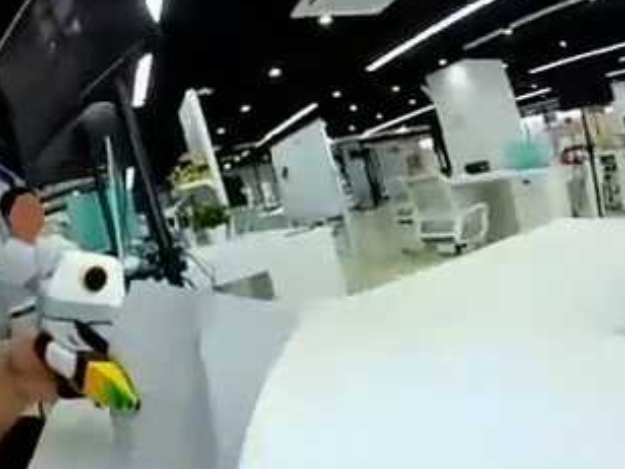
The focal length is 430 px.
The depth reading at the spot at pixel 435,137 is 5.4 m.
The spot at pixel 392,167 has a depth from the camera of 5.4 m.
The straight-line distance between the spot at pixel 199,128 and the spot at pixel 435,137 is 3.2 m.
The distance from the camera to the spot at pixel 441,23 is 4.3 m.
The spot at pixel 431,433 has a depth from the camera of 0.3 m.
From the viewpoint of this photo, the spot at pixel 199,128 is 3.6 m away.
